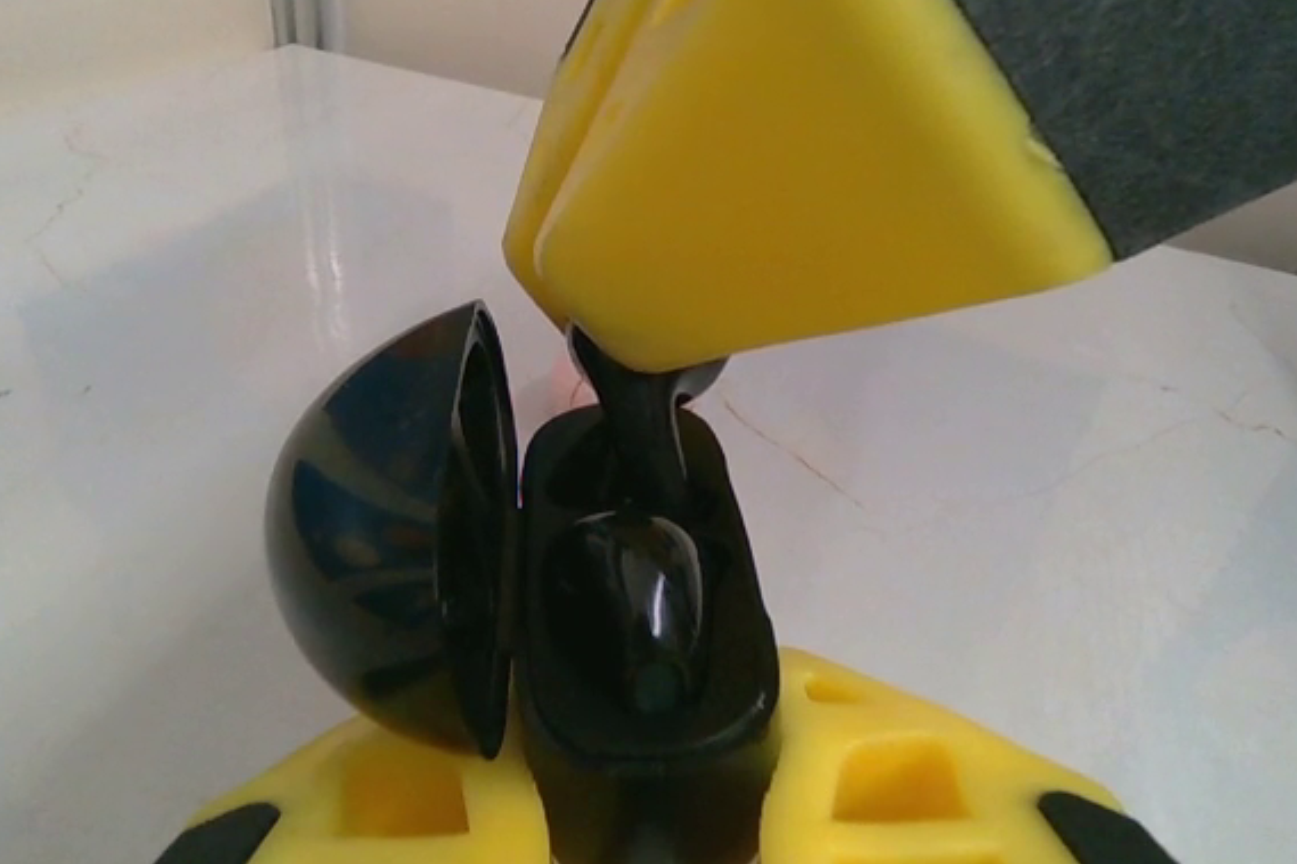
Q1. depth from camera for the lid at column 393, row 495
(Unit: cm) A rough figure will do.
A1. 7

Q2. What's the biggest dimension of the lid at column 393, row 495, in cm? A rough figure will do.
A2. 4

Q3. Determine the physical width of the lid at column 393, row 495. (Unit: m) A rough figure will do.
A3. 0.02

